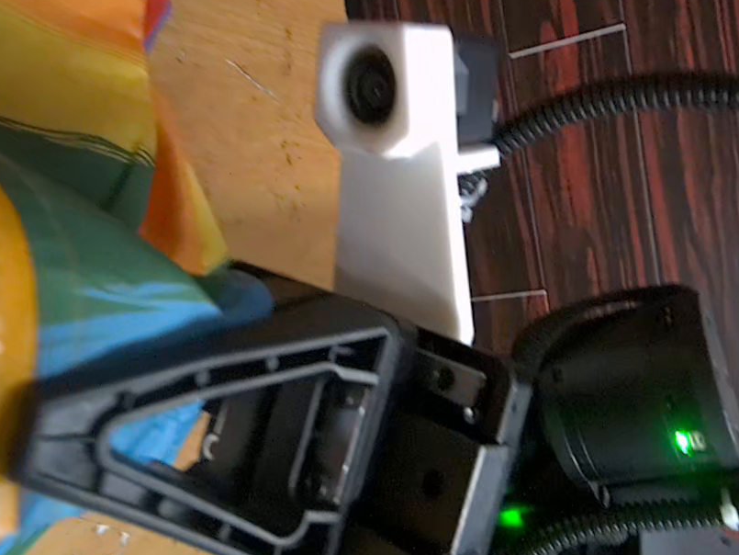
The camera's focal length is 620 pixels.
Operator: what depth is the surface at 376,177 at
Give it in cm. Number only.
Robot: 17
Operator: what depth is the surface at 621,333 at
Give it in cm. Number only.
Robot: 20
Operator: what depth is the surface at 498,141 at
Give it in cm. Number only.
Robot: 18
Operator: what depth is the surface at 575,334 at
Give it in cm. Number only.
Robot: 21
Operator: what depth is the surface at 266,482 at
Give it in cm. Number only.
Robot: 16
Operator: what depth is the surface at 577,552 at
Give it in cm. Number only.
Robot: 24
